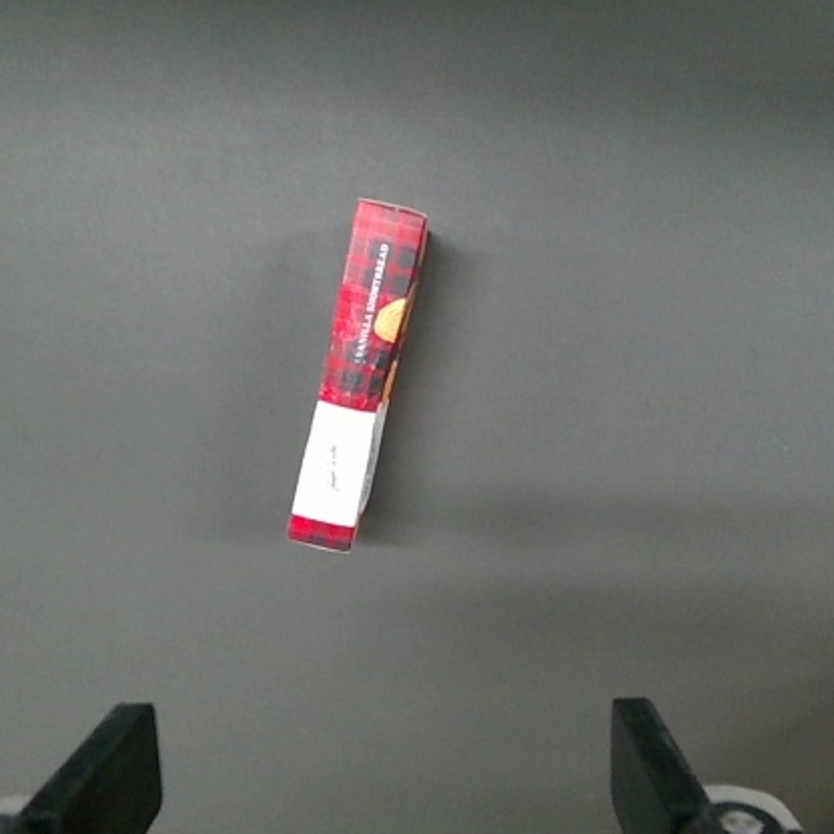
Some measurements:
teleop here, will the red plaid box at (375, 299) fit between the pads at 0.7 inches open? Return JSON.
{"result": false}
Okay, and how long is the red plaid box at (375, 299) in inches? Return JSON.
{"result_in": 8.6}
